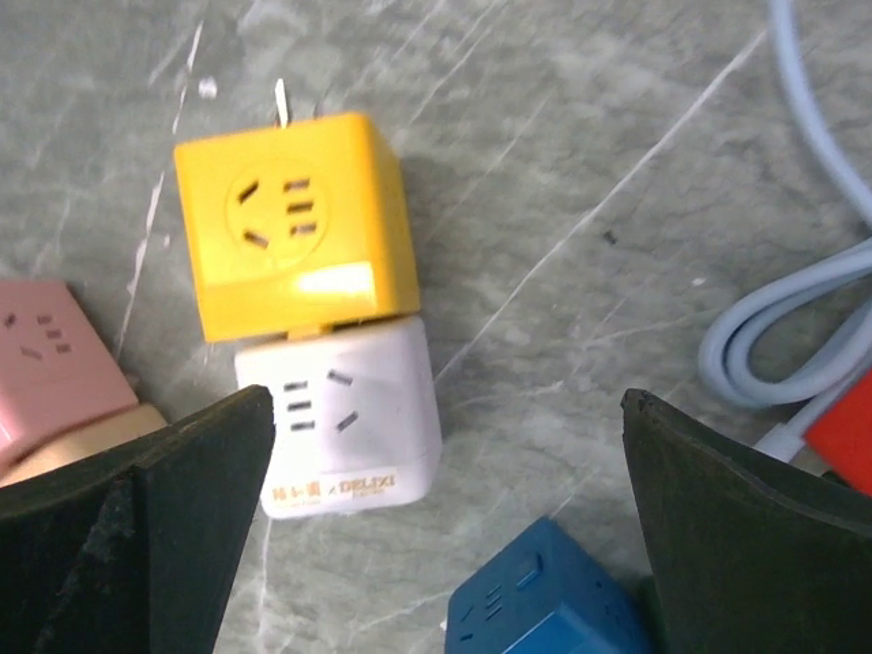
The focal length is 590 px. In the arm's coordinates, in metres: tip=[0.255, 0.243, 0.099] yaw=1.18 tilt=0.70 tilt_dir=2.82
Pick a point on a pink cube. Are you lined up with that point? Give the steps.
Pink cube: pixel (0, 375)
Where the gripper would land if it went straight down: (467, 333)
Gap right in the picture ≈ -0.144 m
Gap up in the picture ≈ -0.004 m
Picture right, in the arm's axes = (cos(yaw), sin(yaw)) = (cos(1.18), sin(1.18)) = (0.381, 0.925)
Picture up, in the arm's axes = (-sin(yaw), cos(yaw)) = (-0.925, 0.381)
Move = gap right × picture right + gap up × picture up = -0.144 × (0.381, 0.925) + (-0.004) × (-0.925, 0.381) = (-0.051, -0.135) m
Goal = tip + move = (0.255, 0.243) + (-0.051, -0.135) = (0.204, 0.108) m
Distance to move = √((-0.051)² + (-0.135)²) = 0.144 m
Lined up (within 0.02 m)? 0.144 ≥ 0.02, so no
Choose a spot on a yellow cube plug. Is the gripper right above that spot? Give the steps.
Yellow cube plug: pixel (289, 187)
Where the gripper would land if it went straight down: (467, 333)
Gap right in the picture ≈ -0.047 m
Gap up in the picture ≈ 0.053 m
Picture right, in the arm's axes = (cos(yaw), sin(yaw)) = (cos(1.18), sin(1.18)) = (0.381, 0.925)
Picture up, in the arm's axes = (-sin(yaw), cos(yaw)) = (-0.925, 0.381)
Move = gap right × picture right + gap up × picture up = -0.047 × (0.381, 0.925) + 0.053 × (-0.925, 0.381) = (-0.067, -0.023) m
Goal = tip + move = (0.255, 0.243) + (-0.067, -0.023) = (0.188, 0.220) m
Distance to move = √((-0.067)² + (-0.023)²) = 0.071 m
Lined up (within 0.02 m)? 0.071 ≥ 0.02, so no
